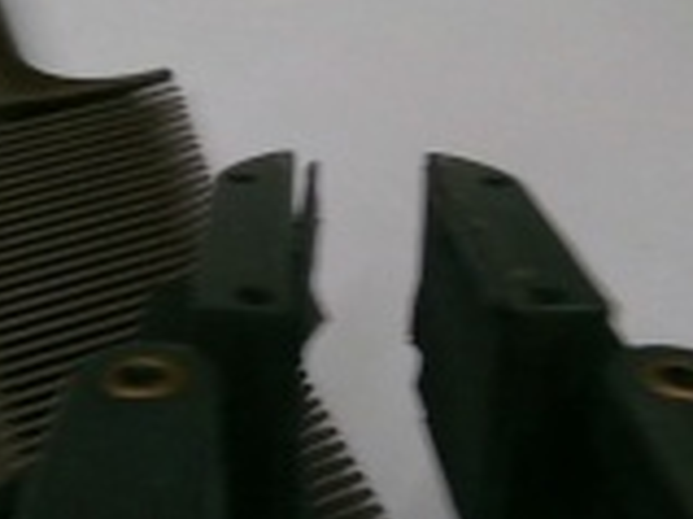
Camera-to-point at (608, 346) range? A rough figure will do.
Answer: Relative to the camera, the point at (608, 346) sits at a depth of 8 centimetres.
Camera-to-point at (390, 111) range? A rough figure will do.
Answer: Relative to the camera, the point at (390, 111) sits at a depth of 19 centimetres.
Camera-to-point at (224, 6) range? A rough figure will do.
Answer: Relative to the camera, the point at (224, 6) sits at a depth of 21 centimetres.
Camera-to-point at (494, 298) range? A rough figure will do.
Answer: Relative to the camera, the point at (494, 298) sits at a depth of 8 centimetres.
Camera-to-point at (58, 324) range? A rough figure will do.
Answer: Relative to the camera, the point at (58, 324) sits at a depth of 15 centimetres.
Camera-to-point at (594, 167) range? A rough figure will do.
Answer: Relative to the camera, the point at (594, 167) sits at a depth of 18 centimetres.
